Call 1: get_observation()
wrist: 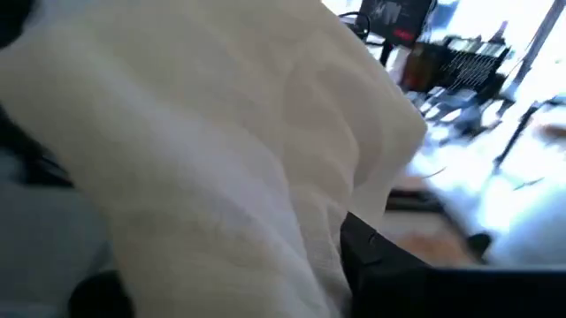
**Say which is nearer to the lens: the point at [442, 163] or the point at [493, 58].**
the point at [493, 58]

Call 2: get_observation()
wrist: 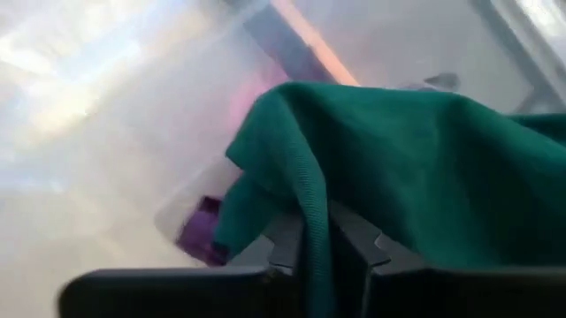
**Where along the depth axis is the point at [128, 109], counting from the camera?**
0.20 m

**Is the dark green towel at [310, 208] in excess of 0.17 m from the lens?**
no

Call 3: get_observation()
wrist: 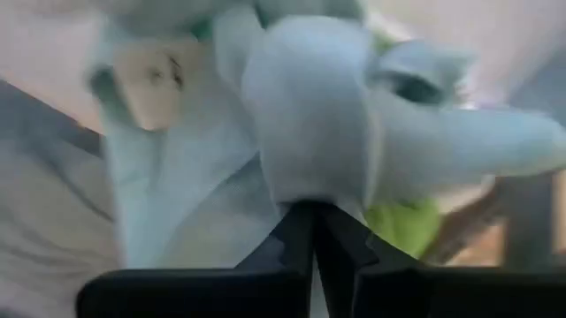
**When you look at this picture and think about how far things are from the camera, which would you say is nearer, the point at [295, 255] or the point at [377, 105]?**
the point at [295, 255]

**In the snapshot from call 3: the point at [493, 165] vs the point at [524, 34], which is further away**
the point at [524, 34]

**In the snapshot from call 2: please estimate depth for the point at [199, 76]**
0.21 m

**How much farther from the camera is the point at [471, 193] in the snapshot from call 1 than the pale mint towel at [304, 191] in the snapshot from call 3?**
2.51 m

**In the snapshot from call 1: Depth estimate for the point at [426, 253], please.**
0.59 m

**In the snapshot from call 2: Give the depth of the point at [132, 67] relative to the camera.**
0.20 m

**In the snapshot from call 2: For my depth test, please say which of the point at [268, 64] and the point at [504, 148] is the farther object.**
the point at [268, 64]

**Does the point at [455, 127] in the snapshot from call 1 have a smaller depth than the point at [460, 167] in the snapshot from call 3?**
no

